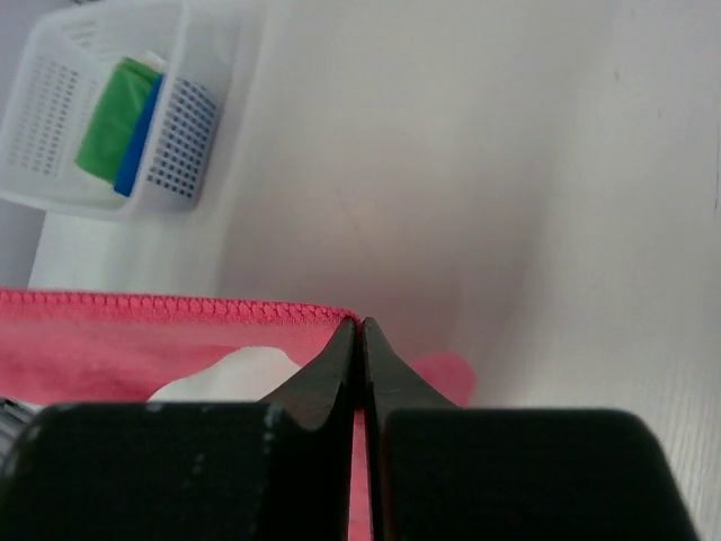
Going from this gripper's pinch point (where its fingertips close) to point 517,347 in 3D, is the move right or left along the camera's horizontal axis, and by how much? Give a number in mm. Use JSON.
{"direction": "right", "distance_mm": 132}

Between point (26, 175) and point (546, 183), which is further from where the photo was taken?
point (26, 175)

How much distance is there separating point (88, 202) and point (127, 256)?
4.98 inches

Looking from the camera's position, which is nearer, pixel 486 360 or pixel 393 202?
pixel 486 360

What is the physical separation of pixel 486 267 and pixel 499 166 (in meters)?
0.09

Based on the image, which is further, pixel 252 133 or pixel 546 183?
pixel 252 133

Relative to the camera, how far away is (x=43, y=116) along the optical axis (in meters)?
0.65

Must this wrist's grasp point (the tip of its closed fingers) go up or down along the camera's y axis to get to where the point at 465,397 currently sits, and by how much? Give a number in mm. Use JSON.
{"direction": "down", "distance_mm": 93}

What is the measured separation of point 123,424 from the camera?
0.03 metres

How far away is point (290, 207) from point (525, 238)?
25.5 centimetres

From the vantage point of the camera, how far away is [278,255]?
1.615ft

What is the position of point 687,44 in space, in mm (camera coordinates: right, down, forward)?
(263, -178, 347)

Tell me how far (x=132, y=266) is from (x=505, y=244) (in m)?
0.49

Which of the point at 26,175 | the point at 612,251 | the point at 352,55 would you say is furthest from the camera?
the point at 26,175

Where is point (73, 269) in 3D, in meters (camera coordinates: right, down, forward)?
(-0.436, 0.004, 0.672)

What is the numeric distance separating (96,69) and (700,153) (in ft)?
2.60

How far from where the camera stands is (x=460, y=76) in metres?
0.43

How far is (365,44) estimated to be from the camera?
0.49 meters

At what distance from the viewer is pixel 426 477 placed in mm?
32

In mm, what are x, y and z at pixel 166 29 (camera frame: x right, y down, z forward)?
(-242, -298, 552)

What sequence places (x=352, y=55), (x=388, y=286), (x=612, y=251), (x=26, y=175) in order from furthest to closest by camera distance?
(x=26, y=175), (x=352, y=55), (x=388, y=286), (x=612, y=251)

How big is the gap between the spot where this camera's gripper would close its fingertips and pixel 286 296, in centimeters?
33.7

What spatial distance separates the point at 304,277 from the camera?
0.47 m

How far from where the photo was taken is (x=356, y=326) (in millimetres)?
135

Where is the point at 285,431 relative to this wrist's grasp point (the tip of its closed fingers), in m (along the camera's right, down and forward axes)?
(-0.005, -0.003, -0.113)

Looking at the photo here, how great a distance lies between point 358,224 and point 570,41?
0.26 m

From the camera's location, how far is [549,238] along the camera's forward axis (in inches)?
14.43
